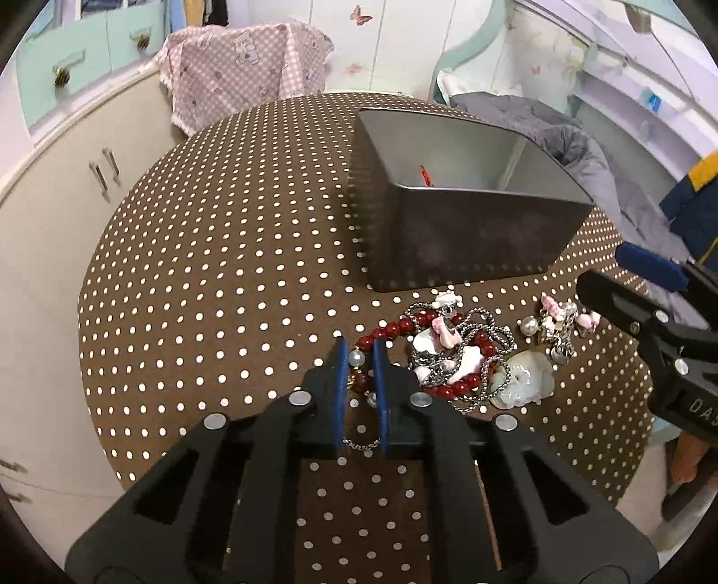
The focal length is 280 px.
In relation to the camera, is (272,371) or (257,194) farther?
(257,194)

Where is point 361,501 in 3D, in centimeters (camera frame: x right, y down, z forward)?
(0.1, 9.1, 8.6)

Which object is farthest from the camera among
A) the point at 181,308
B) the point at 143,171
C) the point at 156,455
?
the point at 143,171

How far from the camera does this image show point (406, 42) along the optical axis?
114.1 centimetres

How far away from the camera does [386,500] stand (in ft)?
0.28

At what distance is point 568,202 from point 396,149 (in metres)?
0.12

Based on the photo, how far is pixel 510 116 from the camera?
1056mm

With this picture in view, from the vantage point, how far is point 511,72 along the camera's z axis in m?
1.23

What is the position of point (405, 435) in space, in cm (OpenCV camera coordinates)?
(1.2, 4.3, 6.6)

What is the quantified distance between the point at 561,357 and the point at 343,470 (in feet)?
0.46

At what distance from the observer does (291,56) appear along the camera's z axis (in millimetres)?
658

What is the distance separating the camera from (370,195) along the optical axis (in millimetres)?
134

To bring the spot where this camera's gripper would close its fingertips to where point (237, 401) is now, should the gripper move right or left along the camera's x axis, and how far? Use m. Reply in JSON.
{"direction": "left", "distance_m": 0.054}

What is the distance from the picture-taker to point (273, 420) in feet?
0.22

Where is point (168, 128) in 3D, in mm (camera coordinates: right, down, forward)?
(-689, -536, 707)

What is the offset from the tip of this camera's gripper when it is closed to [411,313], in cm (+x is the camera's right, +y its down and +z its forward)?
(2.7, -1.6, 1.3)

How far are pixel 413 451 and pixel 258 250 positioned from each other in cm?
13.8

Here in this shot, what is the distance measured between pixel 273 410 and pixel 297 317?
69 millimetres

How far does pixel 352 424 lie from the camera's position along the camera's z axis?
0.352 feet

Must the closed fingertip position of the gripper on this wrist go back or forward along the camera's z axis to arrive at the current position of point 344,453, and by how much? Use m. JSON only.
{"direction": "back", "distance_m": 0.032}

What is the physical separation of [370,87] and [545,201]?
1.67 m

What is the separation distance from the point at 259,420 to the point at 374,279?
3.78 inches

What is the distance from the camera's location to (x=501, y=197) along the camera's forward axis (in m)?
0.11

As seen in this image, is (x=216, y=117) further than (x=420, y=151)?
Yes

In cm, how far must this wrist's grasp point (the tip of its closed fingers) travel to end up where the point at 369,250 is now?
5.3

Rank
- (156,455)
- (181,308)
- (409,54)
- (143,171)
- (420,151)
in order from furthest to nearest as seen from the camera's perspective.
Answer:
(409,54) → (143,171) → (420,151) → (181,308) → (156,455)

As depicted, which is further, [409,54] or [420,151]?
[409,54]
